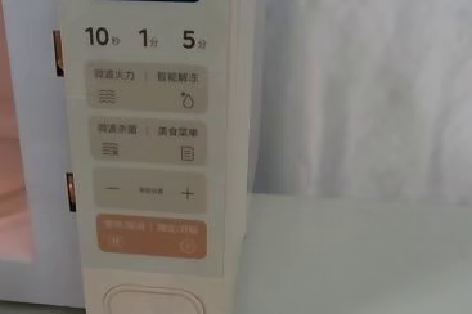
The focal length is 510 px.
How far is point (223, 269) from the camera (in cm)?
27.2
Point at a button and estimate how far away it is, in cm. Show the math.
Position in the image: (135, 305)
Edge pixels: (104, 303), (204, 312)
Size in the image = √((204 - 104)² + (312 - 303)²) = 100 px
Physical size ≈ 5.7 cm
Depth = focal length × physical size / size in the image = 510 × 5.7 / 100 = 29.1 cm
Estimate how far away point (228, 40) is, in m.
0.228
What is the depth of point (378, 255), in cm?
42.4
